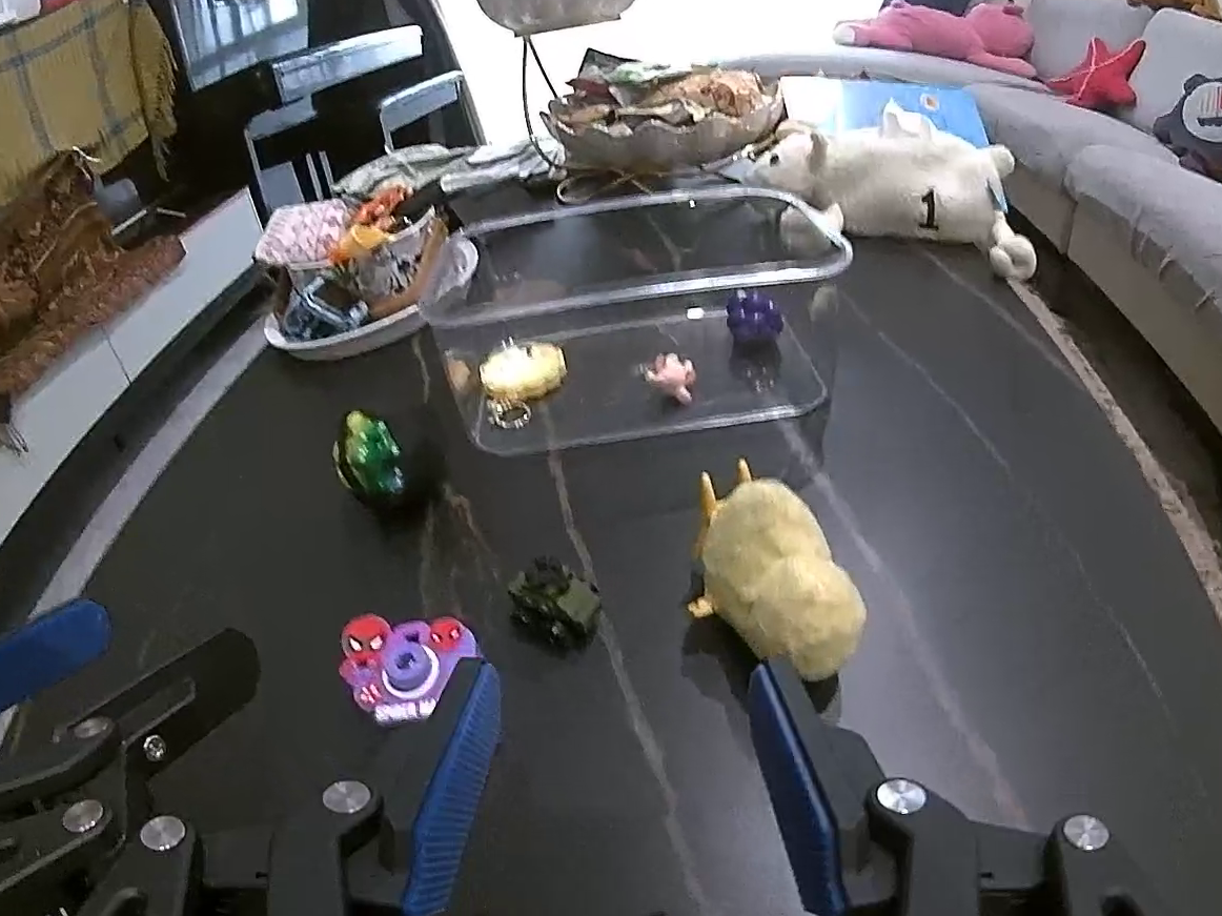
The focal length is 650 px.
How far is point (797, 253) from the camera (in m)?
0.40
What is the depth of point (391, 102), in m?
1.77
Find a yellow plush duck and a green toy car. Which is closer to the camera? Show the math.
Yellow plush duck: pixel (774, 579), depth ~ 22.7 cm
Green toy car: pixel (551, 599), depth ~ 26.1 cm
Comparison: 22.7 < 26.1
Closer: yellow plush duck
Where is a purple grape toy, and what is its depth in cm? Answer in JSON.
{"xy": [750, 314], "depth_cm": 31.9}
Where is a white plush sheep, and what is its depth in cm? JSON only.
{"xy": [902, 177], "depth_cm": 51.1}
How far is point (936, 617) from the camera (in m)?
0.26
